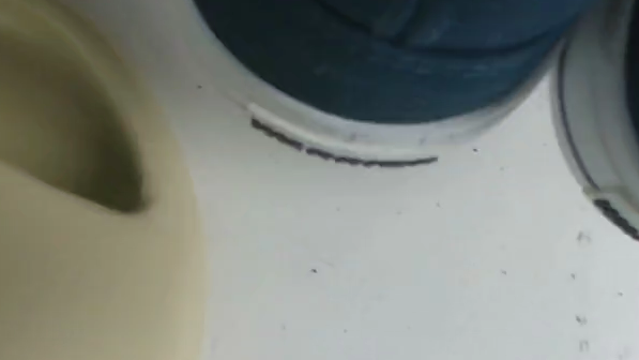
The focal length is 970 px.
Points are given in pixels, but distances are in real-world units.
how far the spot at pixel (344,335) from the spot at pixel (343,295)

My estimate is 10 millimetres.

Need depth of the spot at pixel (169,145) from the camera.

Around 229 millimetres.

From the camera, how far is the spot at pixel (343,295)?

Its depth is about 241 millimetres.

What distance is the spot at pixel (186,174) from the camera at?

It's about 237 millimetres away.

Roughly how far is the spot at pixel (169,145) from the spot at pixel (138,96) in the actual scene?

Roughly 13 millimetres.

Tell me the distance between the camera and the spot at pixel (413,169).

I'd estimate 244 millimetres.

